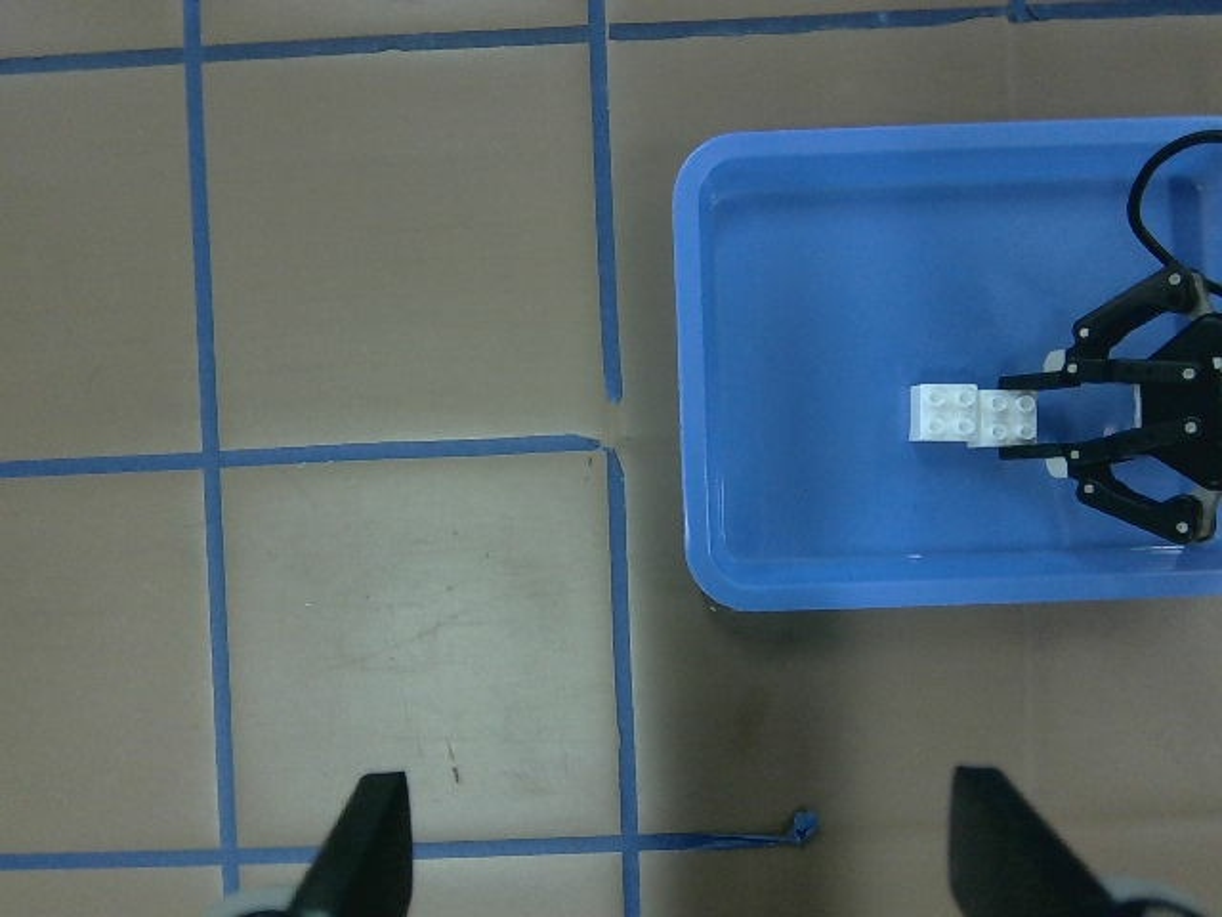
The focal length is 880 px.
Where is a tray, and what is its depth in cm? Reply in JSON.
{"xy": [860, 266], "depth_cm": 51.9}
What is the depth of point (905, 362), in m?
0.519
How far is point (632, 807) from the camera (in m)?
0.528
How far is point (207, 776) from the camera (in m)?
0.533
